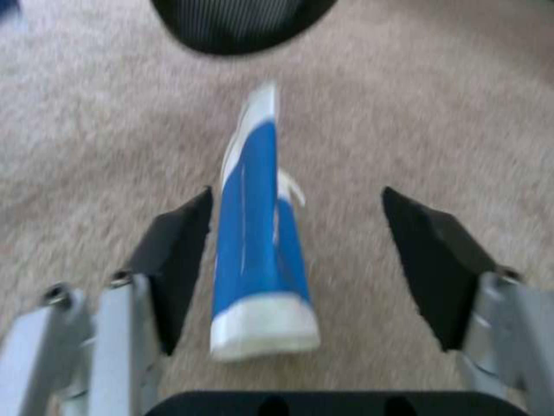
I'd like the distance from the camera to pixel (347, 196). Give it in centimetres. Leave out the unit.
25.1
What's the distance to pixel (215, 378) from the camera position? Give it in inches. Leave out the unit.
6.2
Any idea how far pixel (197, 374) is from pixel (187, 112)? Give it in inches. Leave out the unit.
8.2
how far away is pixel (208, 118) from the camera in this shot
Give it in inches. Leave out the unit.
11.6
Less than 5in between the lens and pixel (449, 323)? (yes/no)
yes
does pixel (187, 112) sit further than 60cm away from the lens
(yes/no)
no
